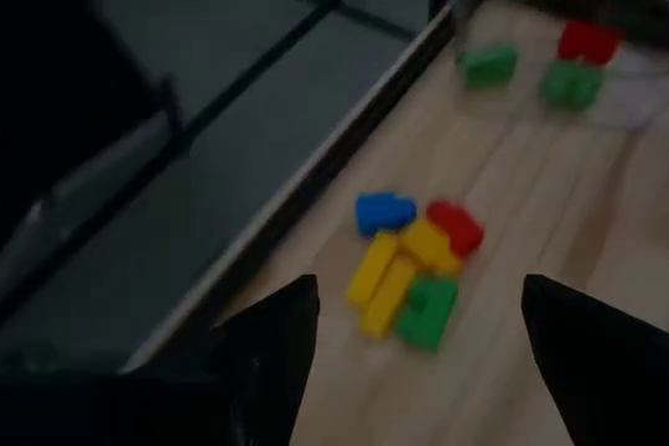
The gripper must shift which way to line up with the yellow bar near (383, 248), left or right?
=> Left
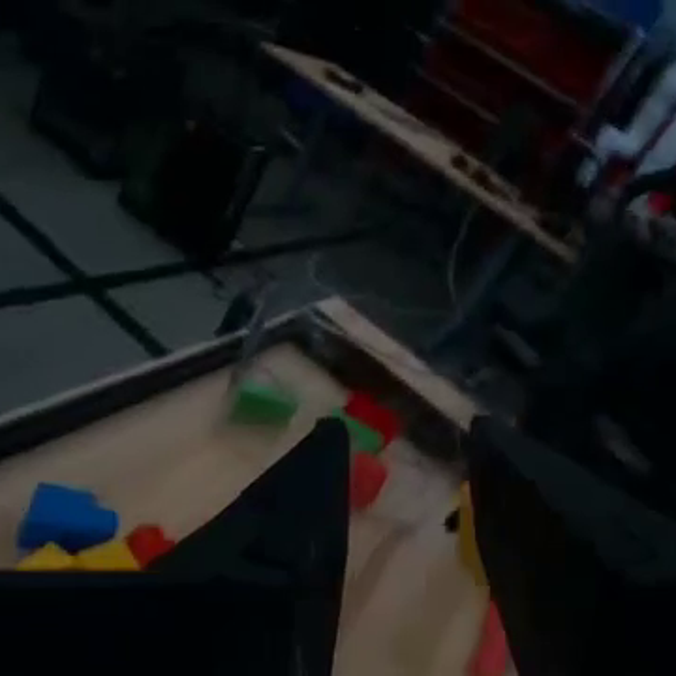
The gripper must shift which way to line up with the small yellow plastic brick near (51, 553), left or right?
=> Left
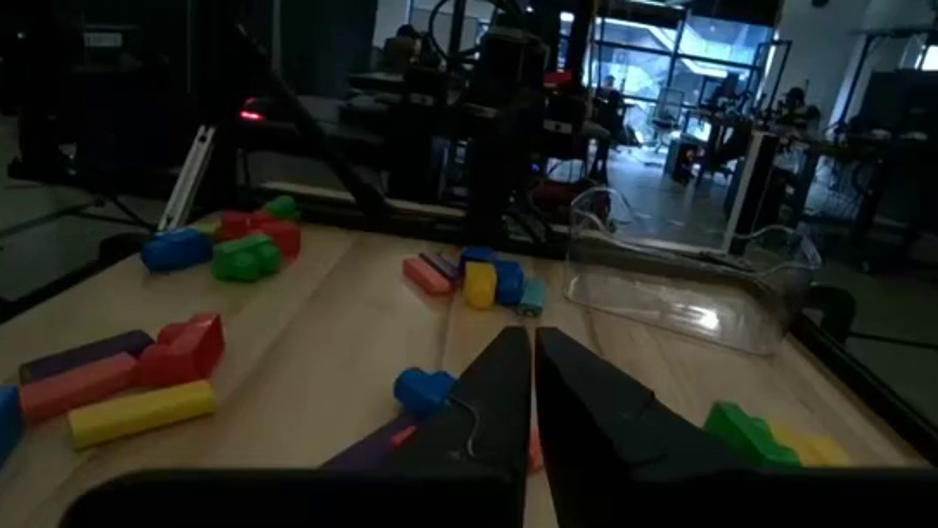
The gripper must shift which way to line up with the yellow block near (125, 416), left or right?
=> Left
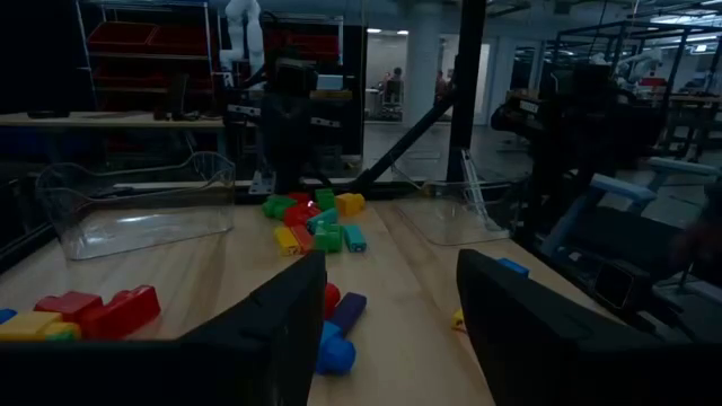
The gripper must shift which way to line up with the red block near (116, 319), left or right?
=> Left
